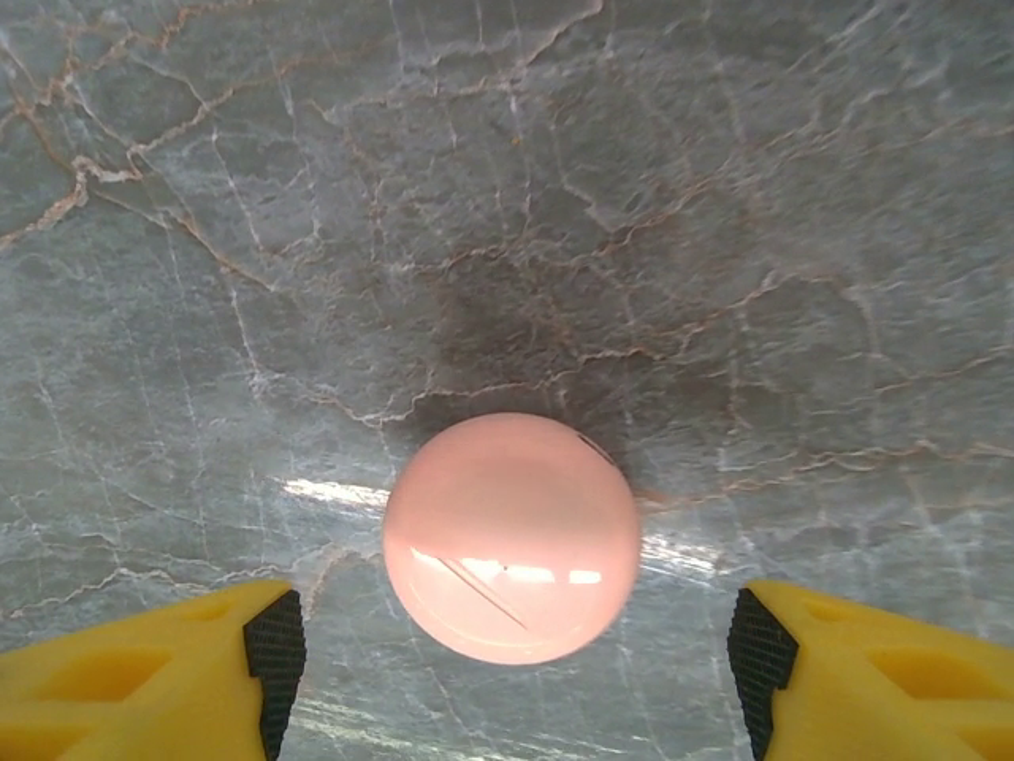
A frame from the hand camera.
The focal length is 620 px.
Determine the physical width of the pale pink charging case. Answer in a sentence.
For the pale pink charging case, the width is 1.8 inches.
